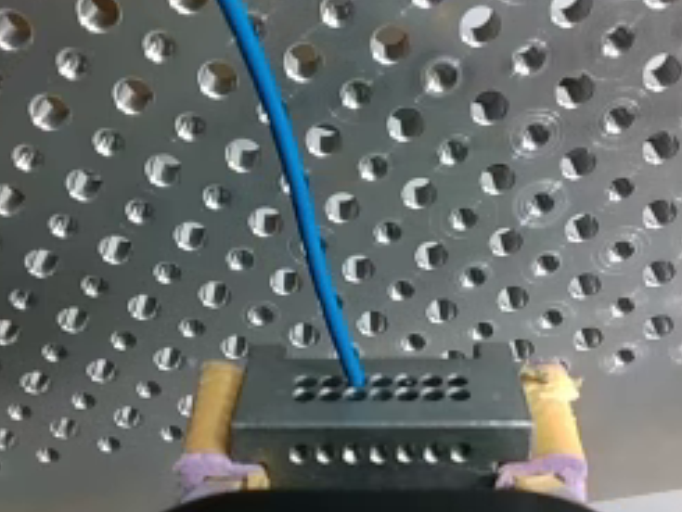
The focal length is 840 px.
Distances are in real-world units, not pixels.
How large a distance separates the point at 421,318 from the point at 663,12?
0.100 metres

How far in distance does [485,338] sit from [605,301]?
0.114 ft

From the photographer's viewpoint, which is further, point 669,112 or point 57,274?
point 57,274

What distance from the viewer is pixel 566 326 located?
236 mm

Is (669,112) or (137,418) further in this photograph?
(137,418)

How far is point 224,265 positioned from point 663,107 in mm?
117

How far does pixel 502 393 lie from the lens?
0.112 metres

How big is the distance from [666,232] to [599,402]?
0.064 meters

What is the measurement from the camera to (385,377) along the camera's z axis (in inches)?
4.61

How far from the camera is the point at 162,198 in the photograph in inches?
8.29

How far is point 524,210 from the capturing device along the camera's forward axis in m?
0.213

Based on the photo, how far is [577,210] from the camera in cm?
21.3

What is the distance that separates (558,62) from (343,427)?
0.380ft

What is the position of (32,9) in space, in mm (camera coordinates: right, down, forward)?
(-66, -52, 183)

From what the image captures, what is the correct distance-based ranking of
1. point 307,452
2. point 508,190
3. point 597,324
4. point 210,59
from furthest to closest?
point 597,324
point 508,190
point 210,59
point 307,452

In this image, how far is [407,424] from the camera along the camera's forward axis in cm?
10.7

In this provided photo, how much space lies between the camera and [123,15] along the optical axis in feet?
0.601

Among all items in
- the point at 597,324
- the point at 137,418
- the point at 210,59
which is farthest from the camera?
the point at 137,418

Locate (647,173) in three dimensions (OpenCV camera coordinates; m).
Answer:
(0.076, -0.020, 0.206)

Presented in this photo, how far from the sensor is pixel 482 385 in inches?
4.50

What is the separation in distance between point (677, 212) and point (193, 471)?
154 mm

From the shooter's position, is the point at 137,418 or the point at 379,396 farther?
the point at 137,418

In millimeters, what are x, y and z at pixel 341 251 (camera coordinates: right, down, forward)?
(0, -1, 220)
